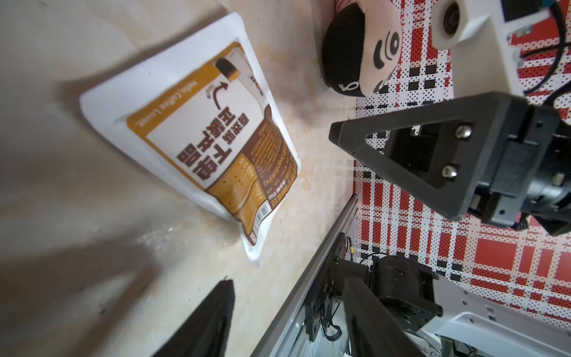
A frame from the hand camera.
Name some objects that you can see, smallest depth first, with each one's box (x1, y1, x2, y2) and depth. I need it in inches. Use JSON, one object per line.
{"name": "plush toy", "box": [322, 0, 402, 96], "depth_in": 9.2}
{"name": "red checkered cloth", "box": [354, 0, 571, 329], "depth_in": 21.4}

